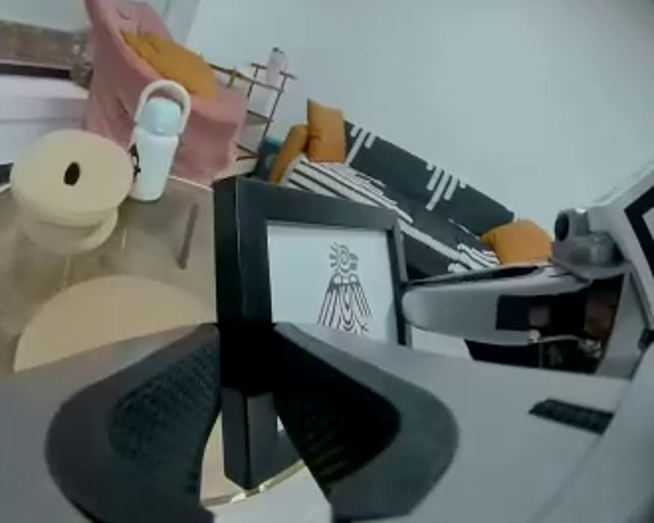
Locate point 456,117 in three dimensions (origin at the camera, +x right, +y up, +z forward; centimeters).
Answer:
(93.9, 93.2, 190.8)

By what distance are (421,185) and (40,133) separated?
2194mm

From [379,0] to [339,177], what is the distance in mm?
1355

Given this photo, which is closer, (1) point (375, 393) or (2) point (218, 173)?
(1) point (375, 393)

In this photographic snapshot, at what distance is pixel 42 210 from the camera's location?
0.744ft

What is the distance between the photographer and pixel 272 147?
1.991 meters

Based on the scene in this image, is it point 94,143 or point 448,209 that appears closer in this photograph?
point 94,143

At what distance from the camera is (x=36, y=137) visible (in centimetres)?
70.8

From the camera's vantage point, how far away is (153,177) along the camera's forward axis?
43.3 cm

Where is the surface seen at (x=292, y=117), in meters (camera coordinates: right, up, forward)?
(-0.233, 1.082, 2.090)

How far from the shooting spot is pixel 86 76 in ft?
2.752

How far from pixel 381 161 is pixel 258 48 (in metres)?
1.178

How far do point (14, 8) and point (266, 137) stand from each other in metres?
1.738

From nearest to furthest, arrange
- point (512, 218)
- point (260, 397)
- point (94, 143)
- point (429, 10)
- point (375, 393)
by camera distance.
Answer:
point (375, 393)
point (260, 397)
point (94, 143)
point (429, 10)
point (512, 218)

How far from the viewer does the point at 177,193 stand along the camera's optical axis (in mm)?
542

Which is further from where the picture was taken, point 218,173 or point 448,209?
point 448,209

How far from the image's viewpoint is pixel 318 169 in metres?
1.634

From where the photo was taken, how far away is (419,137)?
200.8cm

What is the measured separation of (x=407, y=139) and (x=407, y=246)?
0.857 meters

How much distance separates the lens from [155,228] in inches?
17.61

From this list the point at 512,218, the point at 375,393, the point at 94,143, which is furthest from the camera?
the point at 512,218

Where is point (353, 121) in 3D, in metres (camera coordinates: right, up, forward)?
(0.227, 0.991, 2.036)

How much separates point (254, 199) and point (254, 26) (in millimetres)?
2003
